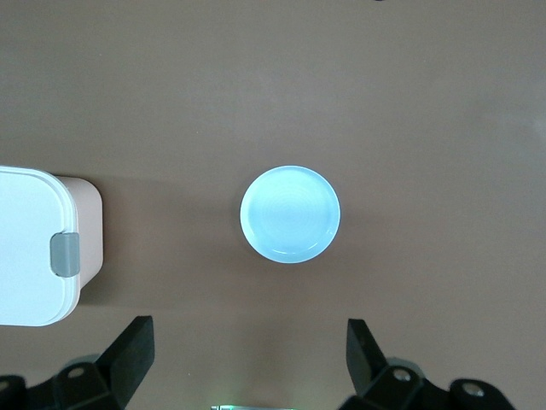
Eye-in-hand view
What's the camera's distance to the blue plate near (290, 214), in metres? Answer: 0.620 metres.
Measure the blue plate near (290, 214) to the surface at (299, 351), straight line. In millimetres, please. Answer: 290 millimetres.
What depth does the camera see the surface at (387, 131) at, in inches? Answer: 23.7 inches.
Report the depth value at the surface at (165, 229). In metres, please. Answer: 0.630 metres.
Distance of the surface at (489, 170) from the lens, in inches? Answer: 24.3 inches.
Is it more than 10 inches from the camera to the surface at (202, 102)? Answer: Yes.
